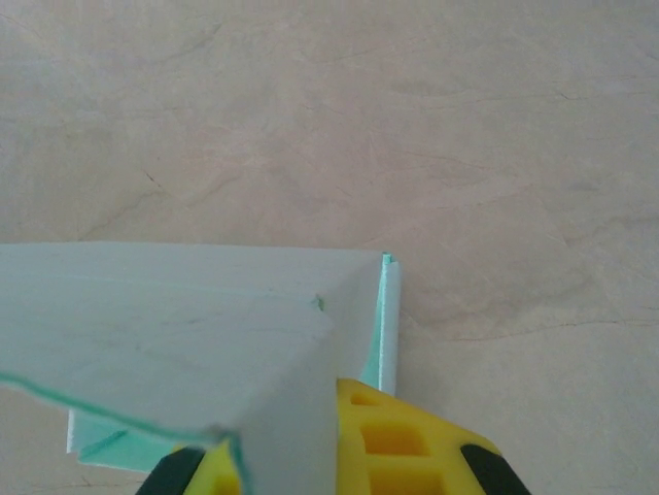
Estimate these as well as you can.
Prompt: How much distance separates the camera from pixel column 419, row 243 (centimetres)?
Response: I'd say 23.2 centimetres.

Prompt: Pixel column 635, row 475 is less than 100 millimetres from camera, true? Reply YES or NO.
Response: NO

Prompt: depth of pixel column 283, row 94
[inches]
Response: It's roughly 11.3 inches from the lens.

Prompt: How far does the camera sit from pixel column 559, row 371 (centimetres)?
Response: Depth: 19.7 centimetres.

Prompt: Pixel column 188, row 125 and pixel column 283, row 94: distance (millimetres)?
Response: 73 millimetres

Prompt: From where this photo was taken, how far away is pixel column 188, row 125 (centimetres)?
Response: I'd estimate 29.5 centimetres.

